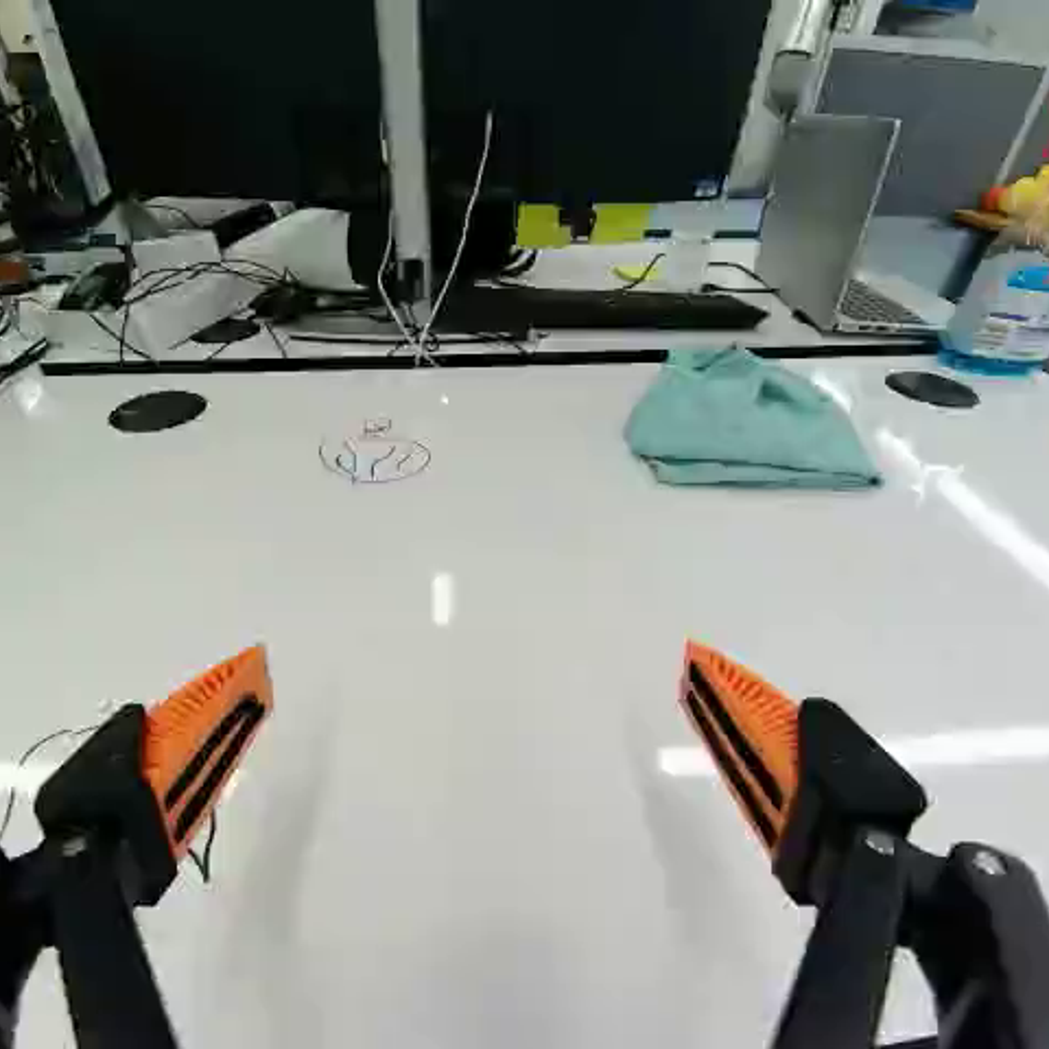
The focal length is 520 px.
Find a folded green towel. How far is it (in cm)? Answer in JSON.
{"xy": [752, 422], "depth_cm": 44.1}
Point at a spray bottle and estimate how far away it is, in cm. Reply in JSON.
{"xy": [1028, 272], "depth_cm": 53.5}
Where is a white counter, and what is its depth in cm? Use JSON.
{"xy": [429, 569], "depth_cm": 33.7}
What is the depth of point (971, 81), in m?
1.513
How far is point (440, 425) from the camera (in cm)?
50.3
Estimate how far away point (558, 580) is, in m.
0.334
